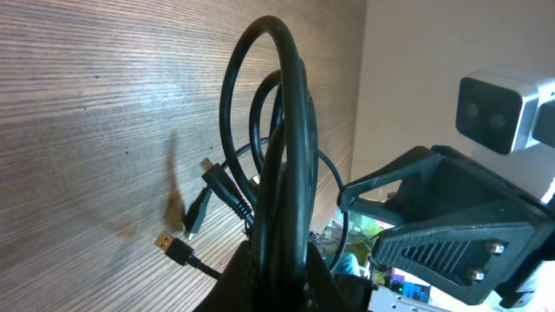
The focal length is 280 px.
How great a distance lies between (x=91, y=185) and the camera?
0.188 metres

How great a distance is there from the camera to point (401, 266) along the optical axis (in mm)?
157

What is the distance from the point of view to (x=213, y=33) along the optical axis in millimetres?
271

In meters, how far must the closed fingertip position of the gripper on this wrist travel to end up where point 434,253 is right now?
0.114

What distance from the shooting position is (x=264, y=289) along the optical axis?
0.074m

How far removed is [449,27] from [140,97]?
2.738 ft

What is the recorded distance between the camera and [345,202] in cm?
19.3

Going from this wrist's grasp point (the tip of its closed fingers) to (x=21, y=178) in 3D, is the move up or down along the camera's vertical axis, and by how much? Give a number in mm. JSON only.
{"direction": "up", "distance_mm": 21}

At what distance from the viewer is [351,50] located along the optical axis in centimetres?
73.6

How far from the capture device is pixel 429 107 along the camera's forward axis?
817 mm

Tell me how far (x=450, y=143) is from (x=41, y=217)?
91.9cm

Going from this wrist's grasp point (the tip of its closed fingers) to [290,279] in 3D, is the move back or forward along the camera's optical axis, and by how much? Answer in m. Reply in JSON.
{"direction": "back", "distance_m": 0.024}

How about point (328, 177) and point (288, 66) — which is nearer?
point (288, 66)

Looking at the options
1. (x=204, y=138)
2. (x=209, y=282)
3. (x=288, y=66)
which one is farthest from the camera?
(x=209, y=282)

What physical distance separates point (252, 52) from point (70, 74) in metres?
0.206

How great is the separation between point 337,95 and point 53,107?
0.605 meters

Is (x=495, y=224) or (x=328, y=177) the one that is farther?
(x=328, y=177)

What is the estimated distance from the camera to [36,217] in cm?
16.2

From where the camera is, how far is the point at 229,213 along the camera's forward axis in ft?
1.126

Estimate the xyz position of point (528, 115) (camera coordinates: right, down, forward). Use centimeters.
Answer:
(13.3, -2.2, 14.7)

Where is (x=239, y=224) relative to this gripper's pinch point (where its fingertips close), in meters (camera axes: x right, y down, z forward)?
(-0.049, 0.056, 0.273)

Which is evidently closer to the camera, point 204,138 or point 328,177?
point 204,138

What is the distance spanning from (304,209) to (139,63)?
0.625 ft

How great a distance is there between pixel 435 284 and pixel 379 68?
2.626 feet

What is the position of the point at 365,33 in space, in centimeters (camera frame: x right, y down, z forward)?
(26.4, -37.3, 84.4)

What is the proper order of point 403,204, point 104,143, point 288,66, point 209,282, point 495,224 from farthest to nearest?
point 209,282 → point 403,204 → point 104,143 → point 495,224 → point 288,66

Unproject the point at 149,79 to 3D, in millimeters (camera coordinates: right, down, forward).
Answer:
(-99, -60, 216)
